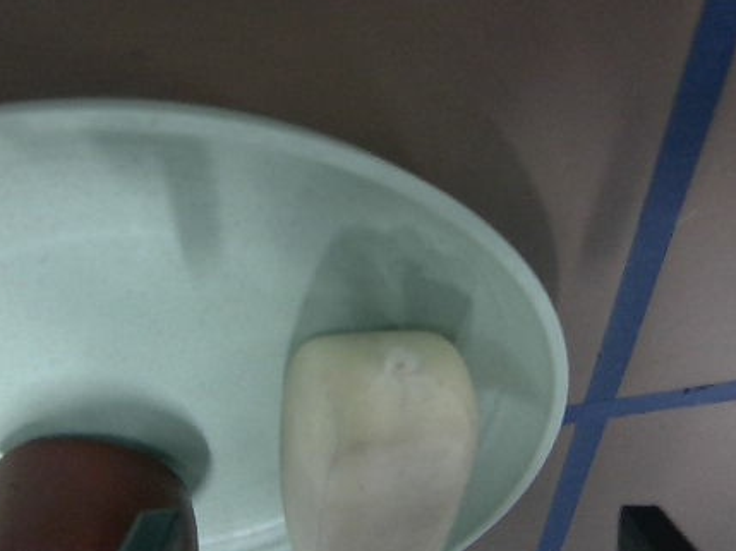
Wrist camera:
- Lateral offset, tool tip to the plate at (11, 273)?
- left 7.3 cm
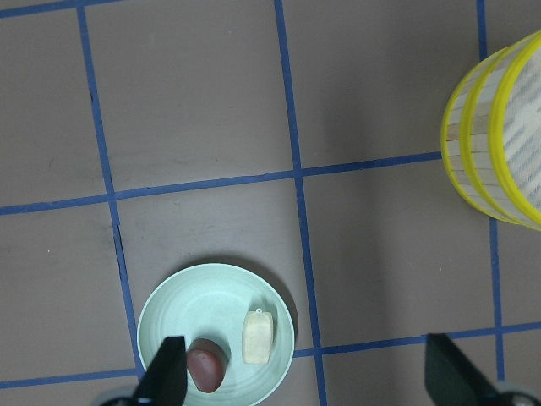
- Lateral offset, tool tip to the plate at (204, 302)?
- left 10.3 cm
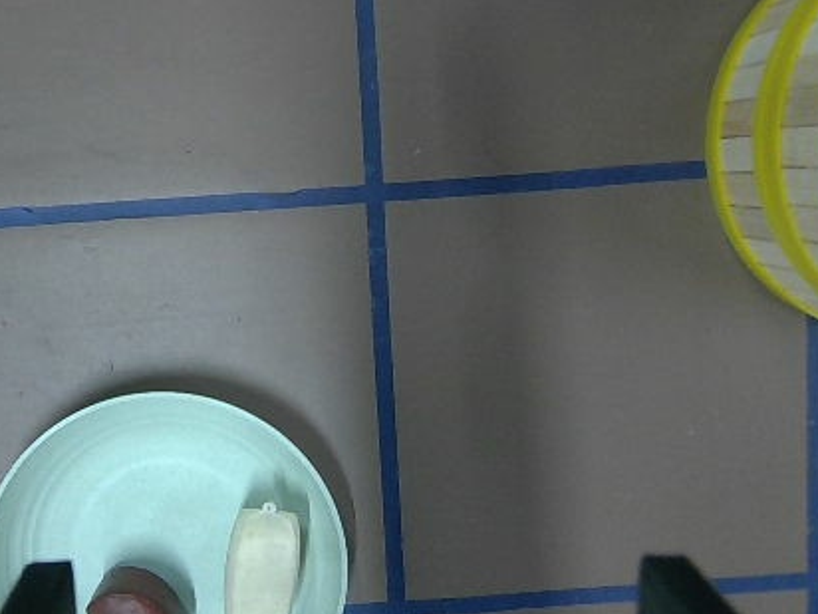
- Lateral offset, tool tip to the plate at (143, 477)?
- left 8.9 cm
